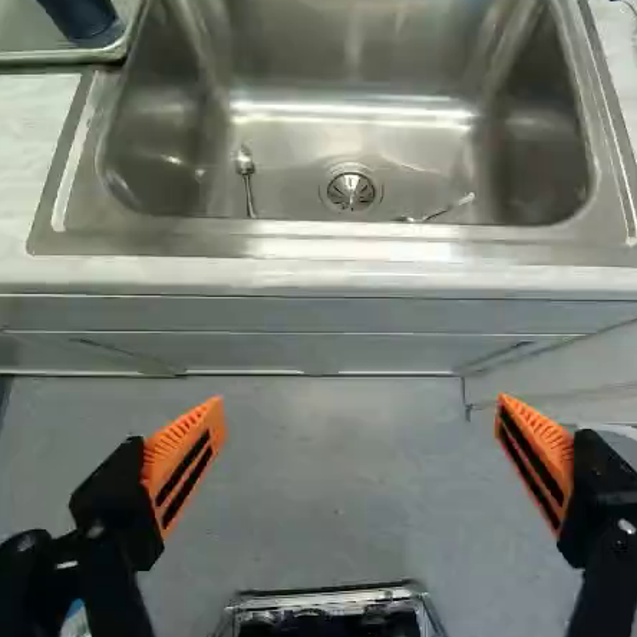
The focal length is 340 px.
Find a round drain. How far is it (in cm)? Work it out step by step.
Pixel: (352, 190)
Endpoints: (324, 190), (378, 190)
Size in pixels = 378 - 324 = 54 px
True size ≈ 9.4 cm
Distance from the camera = focal length · true size / size in pixels = 340 · 9.4 / 54 = 59.2 cm
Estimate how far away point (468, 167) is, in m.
0.618
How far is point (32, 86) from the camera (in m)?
0.386
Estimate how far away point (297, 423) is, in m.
1.149
